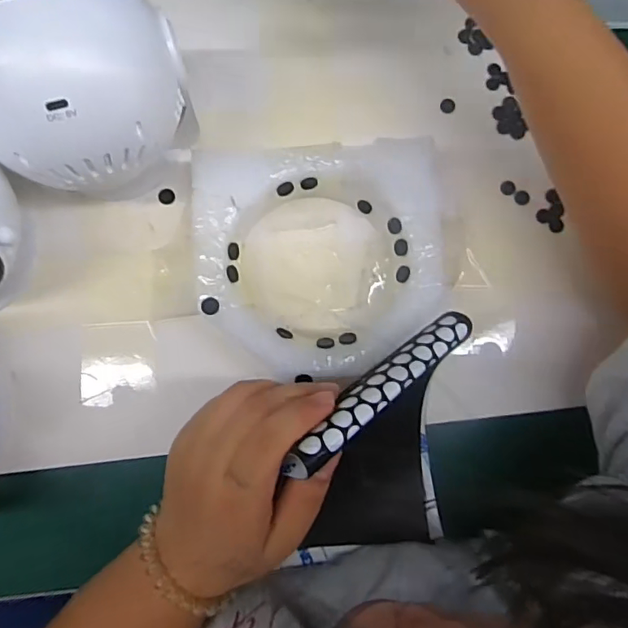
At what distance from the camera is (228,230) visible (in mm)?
301

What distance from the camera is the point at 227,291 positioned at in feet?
0.984

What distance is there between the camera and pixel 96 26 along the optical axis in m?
0.235

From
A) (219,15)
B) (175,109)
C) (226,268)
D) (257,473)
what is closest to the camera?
(257,473)

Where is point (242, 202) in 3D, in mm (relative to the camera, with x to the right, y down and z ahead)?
(-41, -65, 301)

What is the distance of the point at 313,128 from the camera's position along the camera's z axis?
0.358 meters

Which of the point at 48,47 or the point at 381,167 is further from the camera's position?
the point at 381,167

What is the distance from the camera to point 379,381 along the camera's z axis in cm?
24.6

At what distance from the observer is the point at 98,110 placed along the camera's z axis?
245 millimetres

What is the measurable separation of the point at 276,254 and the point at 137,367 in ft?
0.367

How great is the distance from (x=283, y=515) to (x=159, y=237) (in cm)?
18.8

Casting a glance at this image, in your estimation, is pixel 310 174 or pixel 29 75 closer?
pixel 29 75

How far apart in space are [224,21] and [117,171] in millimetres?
149

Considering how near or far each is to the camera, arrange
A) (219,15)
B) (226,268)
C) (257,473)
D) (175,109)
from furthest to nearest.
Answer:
(219,15), (226,268), (175,109), (257,473)

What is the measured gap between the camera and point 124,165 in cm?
26.0

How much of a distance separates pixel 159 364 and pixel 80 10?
0.190m

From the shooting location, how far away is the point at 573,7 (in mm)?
243

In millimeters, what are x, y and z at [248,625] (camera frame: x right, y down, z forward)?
(-34, 162, 271)

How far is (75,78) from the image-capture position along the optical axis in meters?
0.236

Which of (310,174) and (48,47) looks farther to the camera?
(310,174)

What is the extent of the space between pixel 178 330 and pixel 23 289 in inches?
3.89

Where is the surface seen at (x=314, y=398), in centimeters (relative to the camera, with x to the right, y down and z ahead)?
(0.0, 3.8, 23.3)

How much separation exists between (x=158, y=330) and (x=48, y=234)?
0.303 ft
